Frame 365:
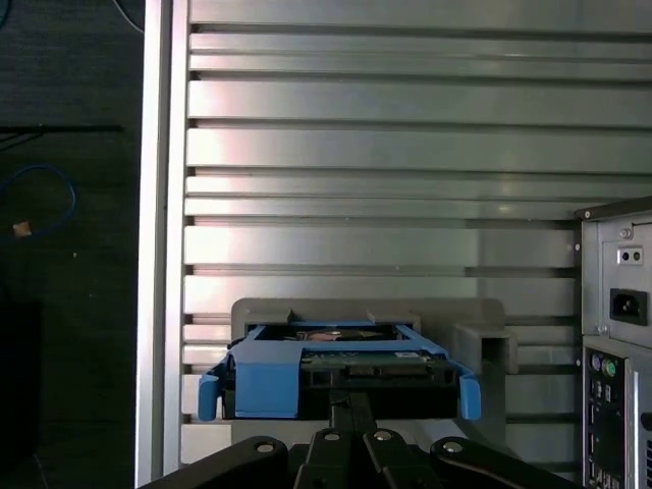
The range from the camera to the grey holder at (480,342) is 28 cm.
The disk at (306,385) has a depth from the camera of 17 cm.
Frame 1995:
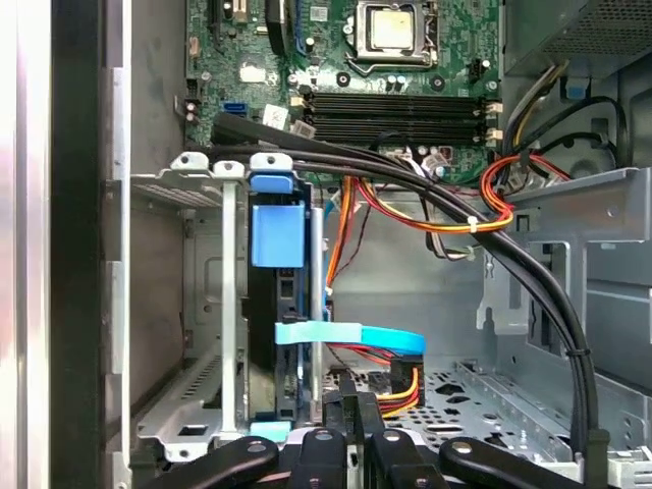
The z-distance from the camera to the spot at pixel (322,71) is 31 cm.
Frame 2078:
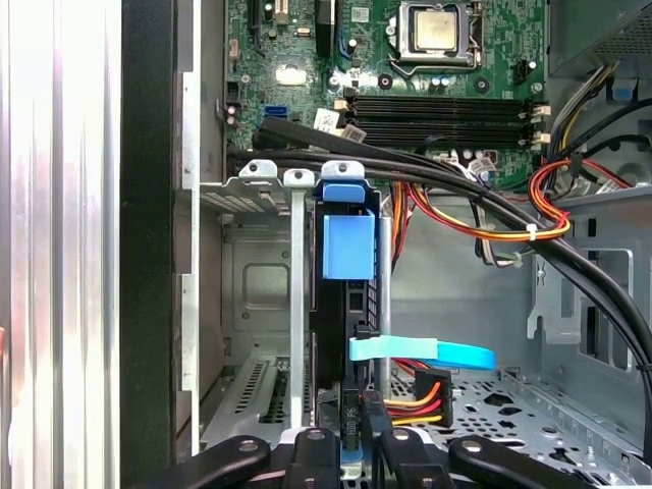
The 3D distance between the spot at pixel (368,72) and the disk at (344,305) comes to 21 cm.
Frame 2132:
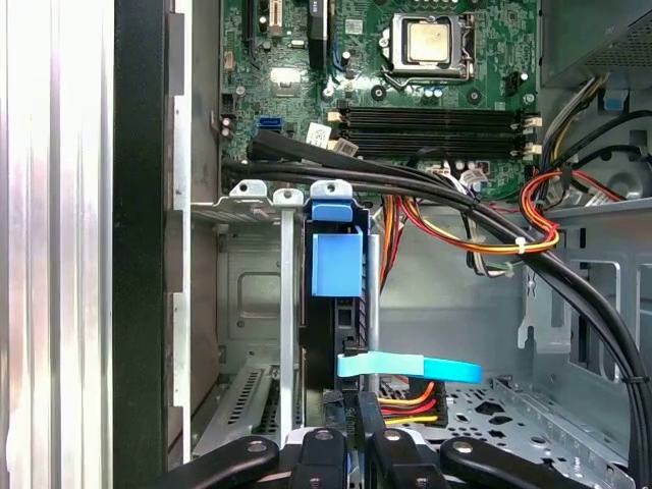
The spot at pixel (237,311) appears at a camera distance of 32 cm.
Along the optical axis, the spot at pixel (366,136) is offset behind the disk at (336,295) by 13 cm.
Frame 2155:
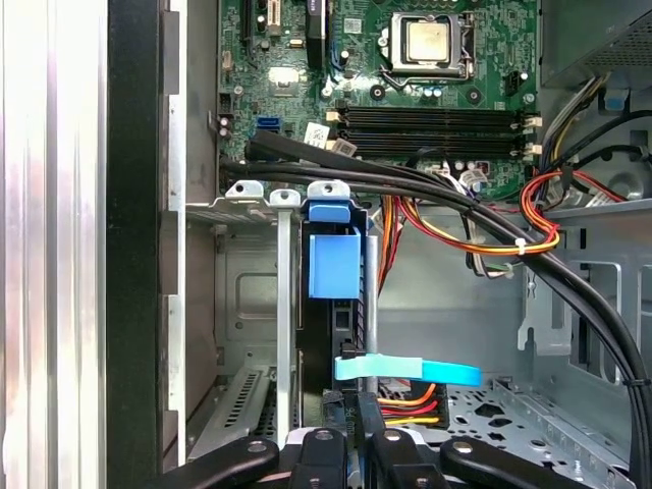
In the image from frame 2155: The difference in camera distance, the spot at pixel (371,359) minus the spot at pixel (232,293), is -15 cm.
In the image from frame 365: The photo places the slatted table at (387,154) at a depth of 33 cm.
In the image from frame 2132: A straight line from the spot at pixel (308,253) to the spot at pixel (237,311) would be 16 cm long.
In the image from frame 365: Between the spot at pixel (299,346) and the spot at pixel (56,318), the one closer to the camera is the spot at pixel (299,346).
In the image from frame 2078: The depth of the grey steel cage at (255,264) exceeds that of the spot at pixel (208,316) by 5 cm.
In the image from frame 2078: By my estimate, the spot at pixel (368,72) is 30 cm from the camera.
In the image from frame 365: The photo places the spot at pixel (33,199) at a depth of 112 cm.
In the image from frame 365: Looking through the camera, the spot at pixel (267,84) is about 33 cm away.
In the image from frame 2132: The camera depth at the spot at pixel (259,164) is 25 cm.
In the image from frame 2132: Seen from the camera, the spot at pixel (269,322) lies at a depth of 32 cm.
